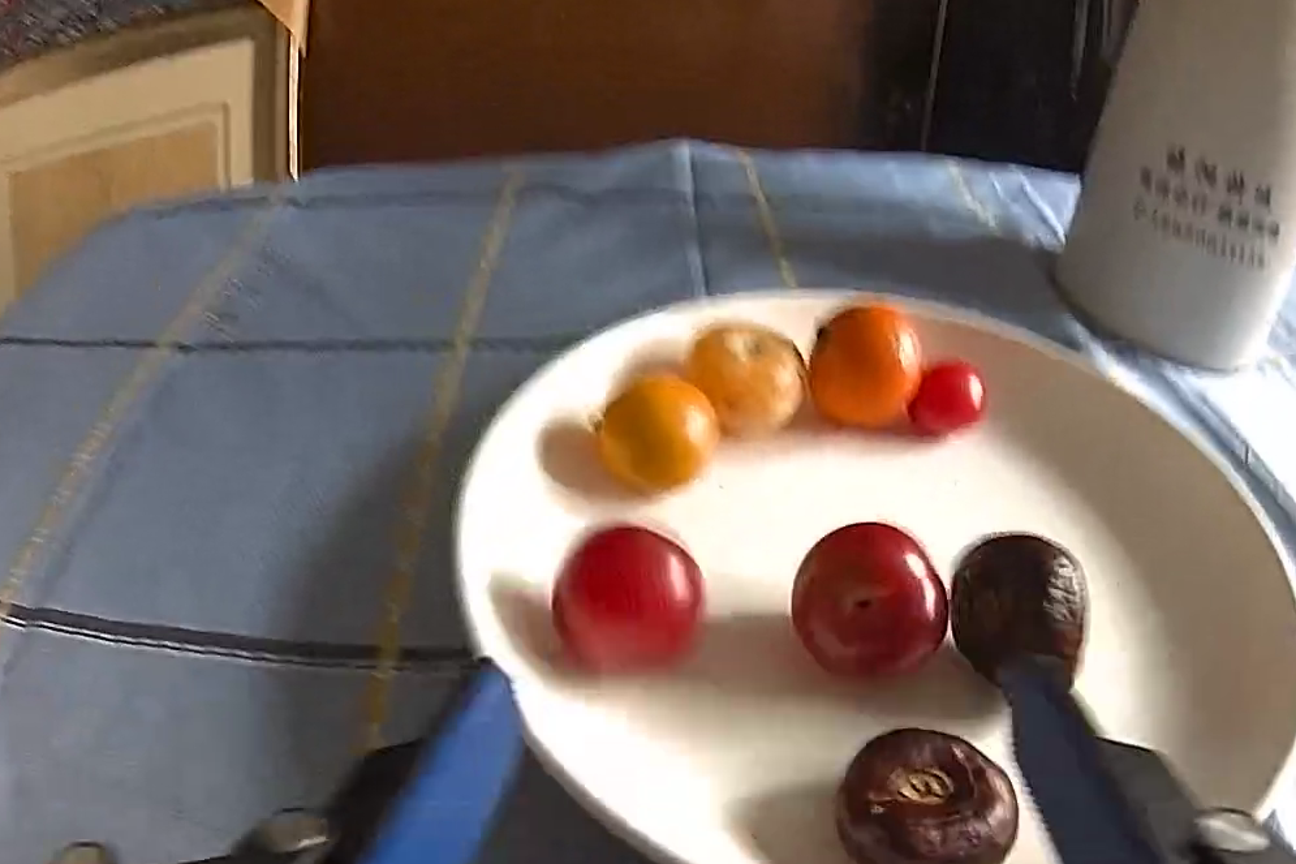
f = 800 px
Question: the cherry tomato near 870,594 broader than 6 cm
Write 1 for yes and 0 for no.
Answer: 0

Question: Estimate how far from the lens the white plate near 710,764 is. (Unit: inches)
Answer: 7.3 in

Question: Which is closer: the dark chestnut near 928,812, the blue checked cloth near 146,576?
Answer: The dark chestnut

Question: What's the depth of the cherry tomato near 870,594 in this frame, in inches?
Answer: 7.4 in

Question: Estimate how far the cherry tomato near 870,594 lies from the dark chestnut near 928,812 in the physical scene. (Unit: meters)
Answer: 0.054 m

